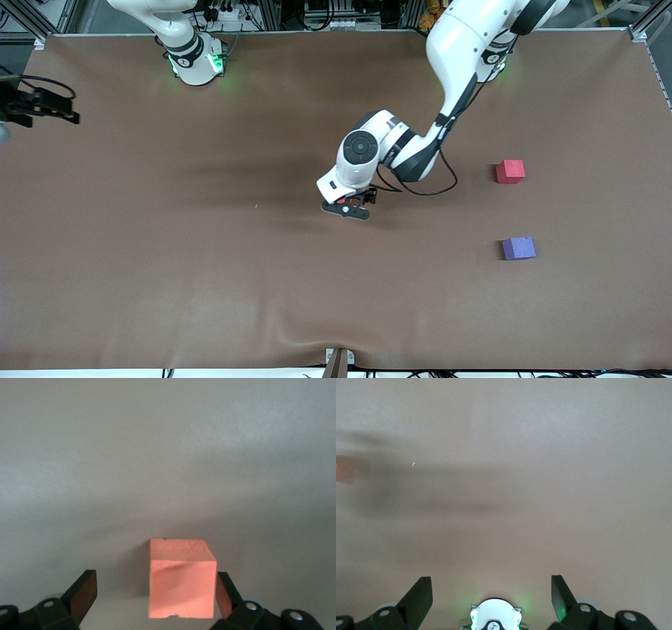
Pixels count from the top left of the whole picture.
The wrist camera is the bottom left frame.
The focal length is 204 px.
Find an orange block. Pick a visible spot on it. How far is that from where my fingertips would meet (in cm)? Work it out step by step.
Where the fingertips would meet: at (156, 583), depth ≈ 16.4 cm
Orange block: at (182, 578), depth ≈ 18.1 cm
Ahead = object depth − fingertip depth = 18.1 − 16.4 = 1.7 cm
Right of the fingertips ≈ 2.2 cm
Down from the fingertips ≈ 0.2 cm
Total distance = √(ahead² + right² + down²) = √(1.7² + 2.2² + 0.2²) = 2.8 cm
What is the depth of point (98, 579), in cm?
23.8
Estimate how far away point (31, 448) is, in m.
0.21
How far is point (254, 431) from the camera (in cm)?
21.8
